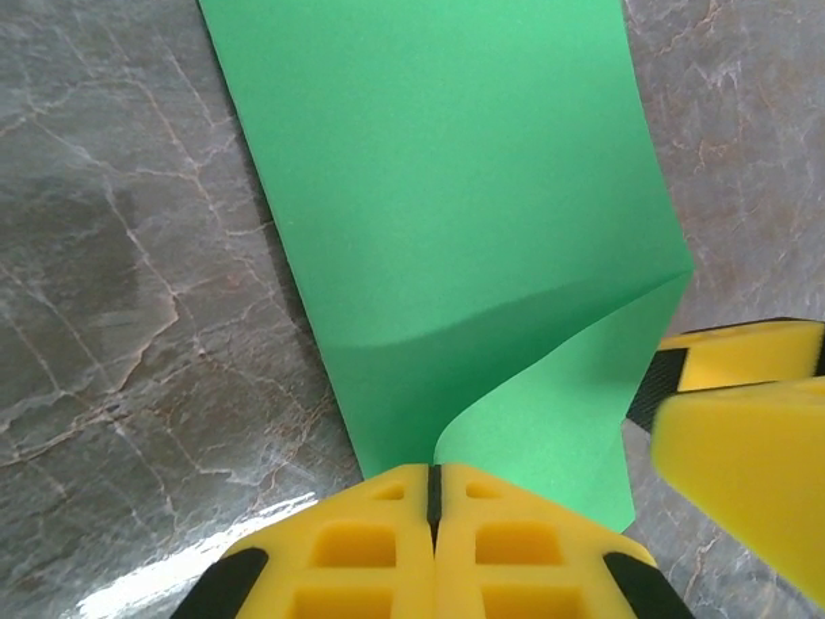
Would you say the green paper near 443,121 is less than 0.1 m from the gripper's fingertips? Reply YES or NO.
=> YES
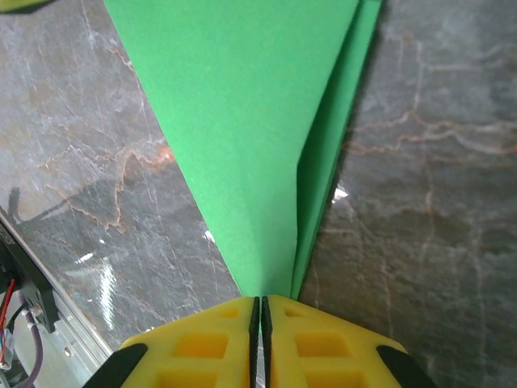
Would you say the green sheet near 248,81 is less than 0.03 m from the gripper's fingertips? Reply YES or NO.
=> NO
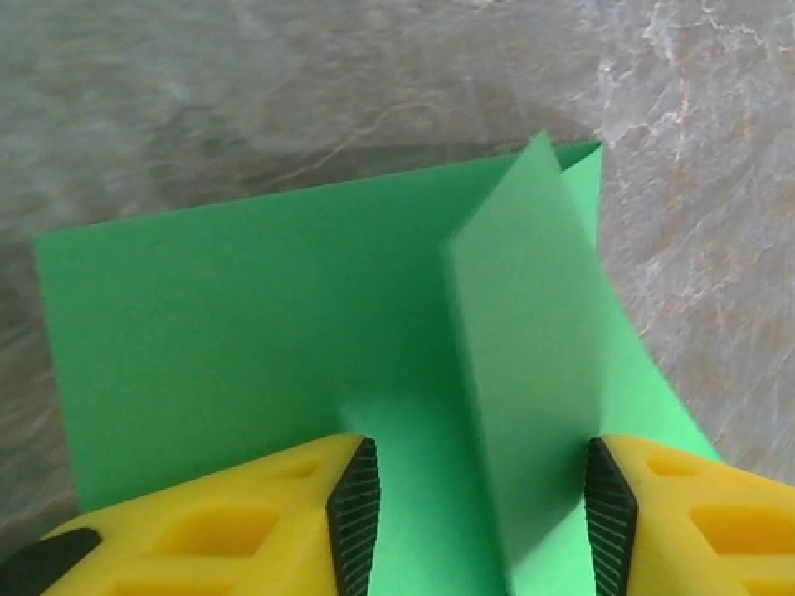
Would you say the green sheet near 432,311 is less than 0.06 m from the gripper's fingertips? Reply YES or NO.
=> YES
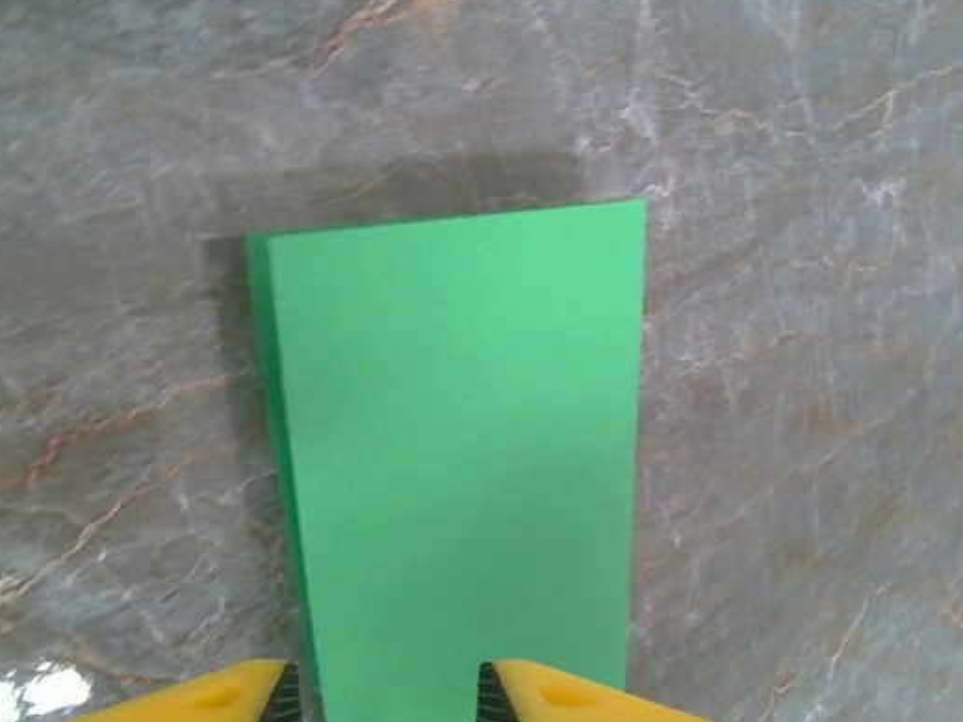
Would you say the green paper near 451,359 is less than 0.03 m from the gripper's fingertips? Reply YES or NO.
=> NO
